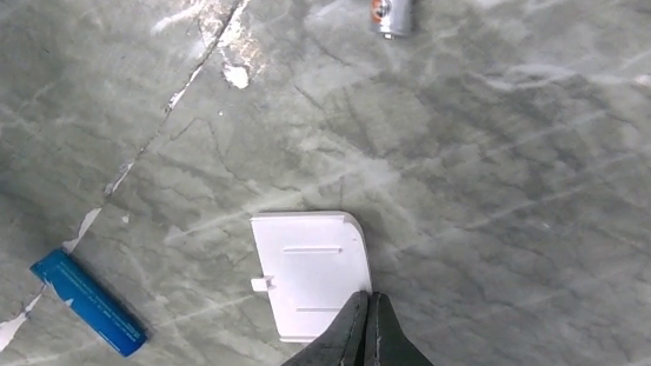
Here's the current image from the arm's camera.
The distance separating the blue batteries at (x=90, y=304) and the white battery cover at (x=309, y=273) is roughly 7.6 centimeters.
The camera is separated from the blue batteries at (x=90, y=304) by 15.4 centimeters.
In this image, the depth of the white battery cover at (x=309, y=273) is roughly 14.7 centimeters.
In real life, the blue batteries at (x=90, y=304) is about 4.2 centimeters long.
